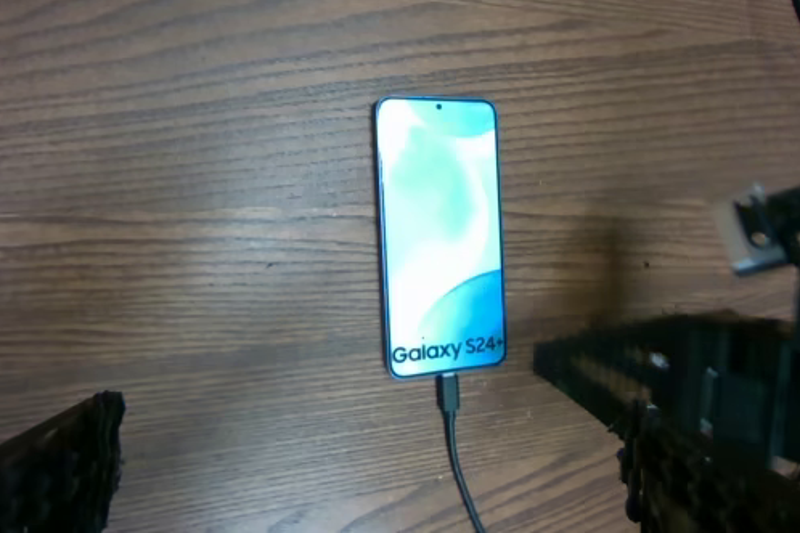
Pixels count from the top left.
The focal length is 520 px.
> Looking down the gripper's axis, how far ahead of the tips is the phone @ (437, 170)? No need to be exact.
21 cm forward.
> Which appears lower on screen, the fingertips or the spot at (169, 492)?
In the shot, the spot at (169, 492) appears lower than the fingertips.
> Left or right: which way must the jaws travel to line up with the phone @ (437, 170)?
Right, I think.
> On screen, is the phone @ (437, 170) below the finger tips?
No.
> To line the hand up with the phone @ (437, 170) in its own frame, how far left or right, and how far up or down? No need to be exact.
You'd move 3 cm right and 2 cm down.
